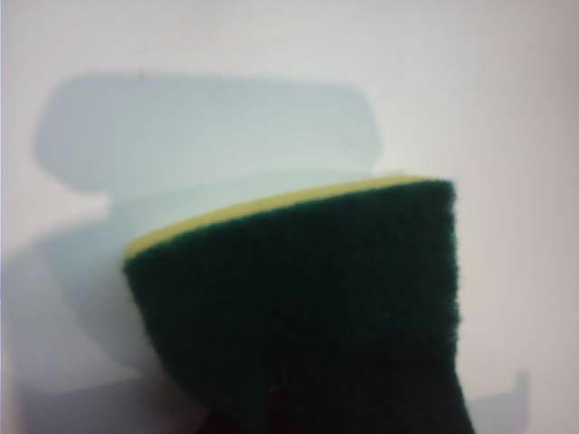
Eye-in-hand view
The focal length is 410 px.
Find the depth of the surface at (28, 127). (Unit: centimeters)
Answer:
9.1 centimeters
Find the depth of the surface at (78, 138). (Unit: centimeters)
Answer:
9.4 centimeters
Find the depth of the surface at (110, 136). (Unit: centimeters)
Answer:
9.6 centimeters
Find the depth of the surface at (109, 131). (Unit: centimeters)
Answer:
9.6 centimeters
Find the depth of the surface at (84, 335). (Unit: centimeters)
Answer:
9.4 centimeters
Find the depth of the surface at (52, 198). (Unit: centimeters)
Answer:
9.3 centimeters
